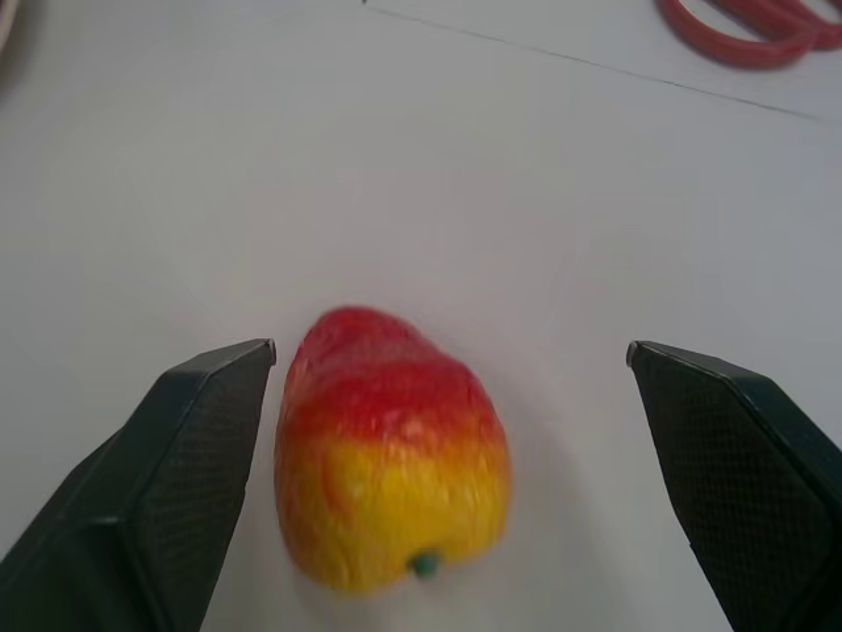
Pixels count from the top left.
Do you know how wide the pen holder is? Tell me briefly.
I don't see a pen holder.
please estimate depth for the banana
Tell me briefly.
The camera can't see the banana from here.
Would a ruler show the red-and-yellow mango as wider than 9 cm?
Nope
